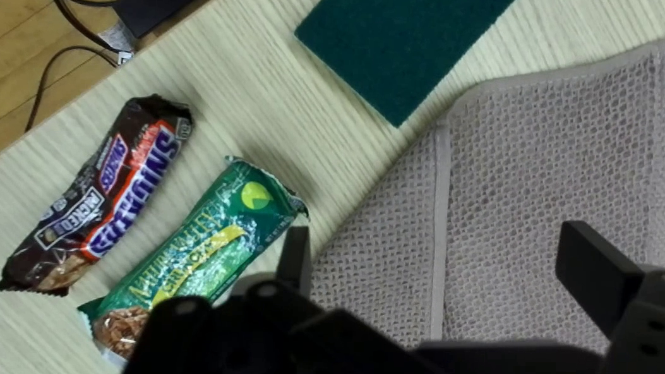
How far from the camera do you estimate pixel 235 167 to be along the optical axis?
232 mm

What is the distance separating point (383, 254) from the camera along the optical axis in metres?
0.248

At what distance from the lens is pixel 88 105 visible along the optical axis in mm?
240

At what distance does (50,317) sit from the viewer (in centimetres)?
26.3

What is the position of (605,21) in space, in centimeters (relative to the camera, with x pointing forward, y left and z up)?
(24.5, -14.8, 8.9)

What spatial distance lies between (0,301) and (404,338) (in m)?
0.228

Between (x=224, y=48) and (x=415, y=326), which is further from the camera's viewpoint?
(x=415, y=326)

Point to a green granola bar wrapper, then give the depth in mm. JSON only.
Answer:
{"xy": [210, 239], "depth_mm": 234}

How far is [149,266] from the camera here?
23.7cm

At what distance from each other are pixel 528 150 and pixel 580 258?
0.128 metres

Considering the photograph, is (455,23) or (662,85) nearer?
(455,23)

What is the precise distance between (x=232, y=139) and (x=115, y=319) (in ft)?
0.369

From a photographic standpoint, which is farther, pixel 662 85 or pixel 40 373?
pixel 40 373

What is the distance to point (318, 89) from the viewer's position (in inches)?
9.63

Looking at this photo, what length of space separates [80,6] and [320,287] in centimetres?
89.8

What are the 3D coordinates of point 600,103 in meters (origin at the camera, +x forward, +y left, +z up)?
(0.252, -0.149, 0.046)

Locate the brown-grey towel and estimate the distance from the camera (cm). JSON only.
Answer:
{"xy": [508, 157], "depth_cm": 25.5}

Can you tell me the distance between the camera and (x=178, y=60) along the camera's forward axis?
23.8cm

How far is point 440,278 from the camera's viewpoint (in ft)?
0.862
